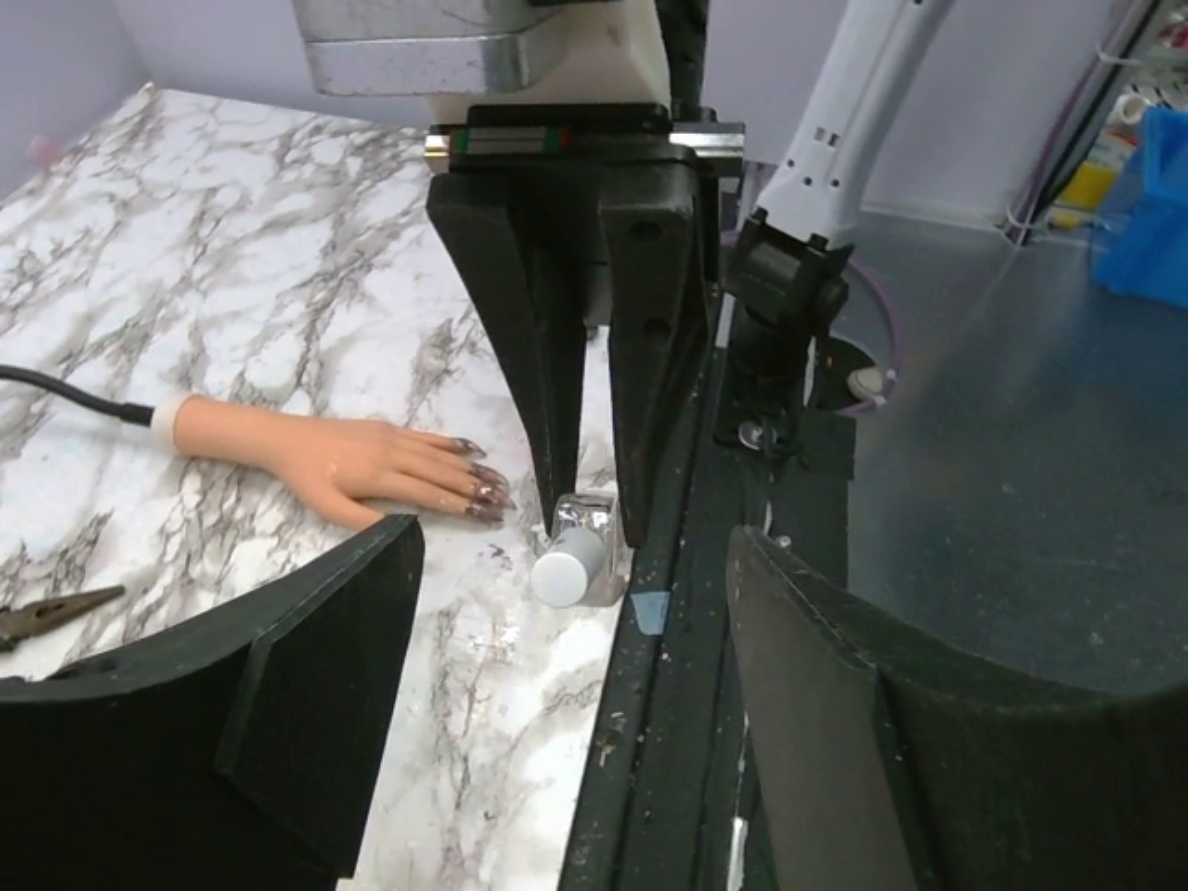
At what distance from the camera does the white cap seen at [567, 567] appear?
191 millimeters

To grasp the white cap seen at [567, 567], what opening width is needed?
14 millimeters

